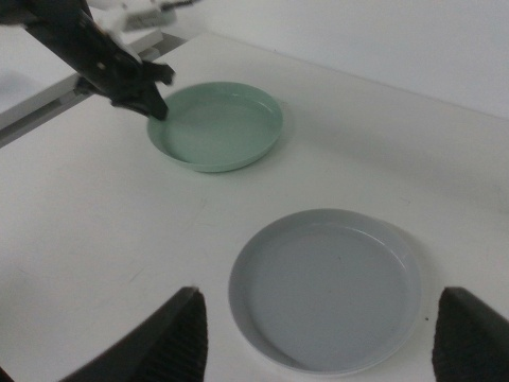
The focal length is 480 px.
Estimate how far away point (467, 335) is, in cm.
9.8
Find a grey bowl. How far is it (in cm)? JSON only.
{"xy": [325, 291], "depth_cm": 47.2}
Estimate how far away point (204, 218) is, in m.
0.567
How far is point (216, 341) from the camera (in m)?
0.448
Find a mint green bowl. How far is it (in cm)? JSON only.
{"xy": [215, 126], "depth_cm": 69.2}
